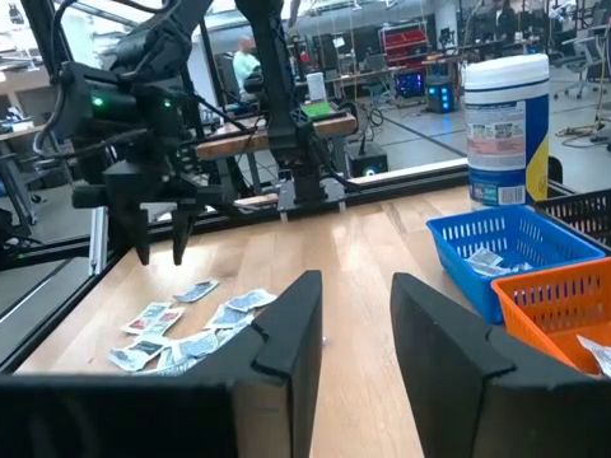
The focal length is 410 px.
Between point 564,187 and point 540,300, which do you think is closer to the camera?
point 540,300

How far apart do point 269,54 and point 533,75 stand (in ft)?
1.272

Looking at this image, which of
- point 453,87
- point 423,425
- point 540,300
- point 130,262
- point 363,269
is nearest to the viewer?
point 423,425

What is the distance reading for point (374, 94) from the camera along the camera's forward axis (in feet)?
14.412

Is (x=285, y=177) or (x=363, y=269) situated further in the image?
(x=285, y=177)

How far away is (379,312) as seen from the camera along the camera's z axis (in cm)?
44.2

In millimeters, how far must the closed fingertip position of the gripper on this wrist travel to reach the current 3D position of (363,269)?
431

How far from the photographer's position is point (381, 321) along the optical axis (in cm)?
42.6

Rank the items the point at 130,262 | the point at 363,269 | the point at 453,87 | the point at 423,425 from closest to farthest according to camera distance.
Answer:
the point at 423,425, the point at 363,269, the point at 130,262, the point at 453,87

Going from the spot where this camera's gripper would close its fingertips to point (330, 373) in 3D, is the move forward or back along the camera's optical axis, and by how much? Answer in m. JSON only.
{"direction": "forward", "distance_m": 0.259}

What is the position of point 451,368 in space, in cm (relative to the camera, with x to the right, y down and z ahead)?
(2.5, 2.3, 6.8)

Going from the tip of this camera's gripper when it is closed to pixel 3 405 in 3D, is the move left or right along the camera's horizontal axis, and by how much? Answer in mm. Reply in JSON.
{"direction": "left", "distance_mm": 39}

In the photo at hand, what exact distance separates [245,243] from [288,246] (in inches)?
3.20

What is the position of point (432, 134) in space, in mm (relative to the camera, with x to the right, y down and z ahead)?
(1135, -847, 3649)

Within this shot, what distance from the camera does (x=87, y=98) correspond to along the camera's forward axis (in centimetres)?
41.7

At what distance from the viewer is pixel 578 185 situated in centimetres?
242.0

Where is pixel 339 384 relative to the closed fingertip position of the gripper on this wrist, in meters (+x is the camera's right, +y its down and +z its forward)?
(0.015, 0.115, 0.243)

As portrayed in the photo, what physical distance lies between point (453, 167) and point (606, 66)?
12.187ft

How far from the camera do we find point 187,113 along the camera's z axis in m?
0.535

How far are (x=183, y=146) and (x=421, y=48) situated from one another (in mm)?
4354

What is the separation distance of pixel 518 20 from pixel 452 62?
73.9 centimetres

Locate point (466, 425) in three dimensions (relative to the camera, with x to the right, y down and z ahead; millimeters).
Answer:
(25, 31, 63)

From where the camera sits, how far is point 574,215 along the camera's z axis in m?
0.492

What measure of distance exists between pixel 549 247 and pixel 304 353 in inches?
17.36

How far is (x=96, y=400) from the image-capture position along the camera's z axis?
0.109 ft

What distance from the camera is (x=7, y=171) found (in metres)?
2.940

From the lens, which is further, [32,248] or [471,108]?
[32,248]
